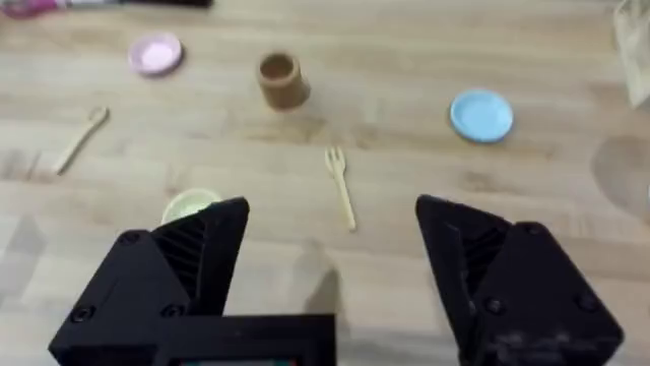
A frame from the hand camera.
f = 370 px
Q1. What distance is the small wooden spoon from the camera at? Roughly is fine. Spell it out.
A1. Fifty-one centimetres.

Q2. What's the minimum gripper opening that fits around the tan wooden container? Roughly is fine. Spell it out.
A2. Six centimetres.

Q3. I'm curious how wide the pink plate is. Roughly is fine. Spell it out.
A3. Eight centimetres.

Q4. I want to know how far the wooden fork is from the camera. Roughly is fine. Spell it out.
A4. Forty-six centimetres.

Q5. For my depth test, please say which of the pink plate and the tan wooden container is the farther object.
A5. The pink plate.

